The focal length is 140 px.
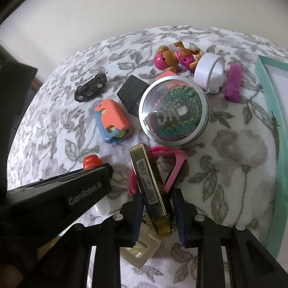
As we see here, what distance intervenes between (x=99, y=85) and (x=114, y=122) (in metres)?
0.108

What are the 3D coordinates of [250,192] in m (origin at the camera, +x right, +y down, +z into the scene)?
(0.104, 0.047, 0.098)

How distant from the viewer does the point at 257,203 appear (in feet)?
0.296

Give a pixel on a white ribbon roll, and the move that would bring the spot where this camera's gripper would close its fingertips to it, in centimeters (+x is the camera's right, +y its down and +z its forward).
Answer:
[208, 70], offset (5.7, -13.4, 0.2)

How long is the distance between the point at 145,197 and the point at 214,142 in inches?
3.64

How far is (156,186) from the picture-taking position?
0.336 ft

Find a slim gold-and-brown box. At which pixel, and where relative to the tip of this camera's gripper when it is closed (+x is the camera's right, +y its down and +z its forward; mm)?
(152, 188), offset (-7, -13, -22)

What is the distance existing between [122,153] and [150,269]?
143 mm

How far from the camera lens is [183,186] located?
128 millimetres

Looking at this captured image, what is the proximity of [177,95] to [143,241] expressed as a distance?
13.9 centimetres

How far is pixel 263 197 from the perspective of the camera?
0.293 ft

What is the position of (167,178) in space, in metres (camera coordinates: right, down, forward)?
(0.022, 0.032, 0.121)

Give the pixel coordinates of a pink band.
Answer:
(174, 163)

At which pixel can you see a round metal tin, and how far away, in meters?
(173, 110), 0.125 meters

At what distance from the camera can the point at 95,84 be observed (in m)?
0.228

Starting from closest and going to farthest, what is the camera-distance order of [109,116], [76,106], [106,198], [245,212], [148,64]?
[245,212] → [106,198] → [109,116] → [148,64] → [76,106]

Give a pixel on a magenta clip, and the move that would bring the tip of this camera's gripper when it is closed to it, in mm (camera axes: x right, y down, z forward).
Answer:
[233, 82], offset (104, -134, 17)

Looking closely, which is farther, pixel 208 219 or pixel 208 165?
pixel 208 165

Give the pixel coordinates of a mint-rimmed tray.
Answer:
[280, 142]

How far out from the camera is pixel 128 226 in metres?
0.068

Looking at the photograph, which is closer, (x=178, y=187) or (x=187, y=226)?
(x=187, y=226)

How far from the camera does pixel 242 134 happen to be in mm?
123

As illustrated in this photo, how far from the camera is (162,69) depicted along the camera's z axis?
0.639ft
